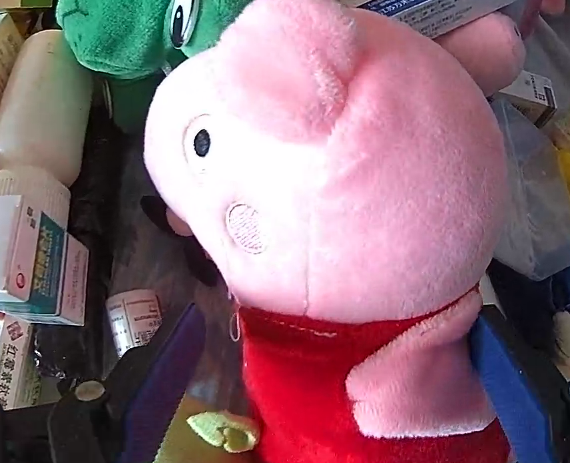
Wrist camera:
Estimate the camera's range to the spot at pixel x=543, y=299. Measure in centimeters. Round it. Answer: 18
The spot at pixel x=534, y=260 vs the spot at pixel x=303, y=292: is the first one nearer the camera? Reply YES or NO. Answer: NO.
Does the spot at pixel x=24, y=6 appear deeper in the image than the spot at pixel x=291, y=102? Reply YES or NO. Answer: YES.
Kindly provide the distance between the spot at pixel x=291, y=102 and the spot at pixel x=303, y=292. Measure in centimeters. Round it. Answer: 4
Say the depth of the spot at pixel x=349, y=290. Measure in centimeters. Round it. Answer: 9
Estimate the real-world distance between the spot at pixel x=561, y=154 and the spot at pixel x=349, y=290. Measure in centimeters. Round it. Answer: 20
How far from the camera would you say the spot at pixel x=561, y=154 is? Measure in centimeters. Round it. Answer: 20
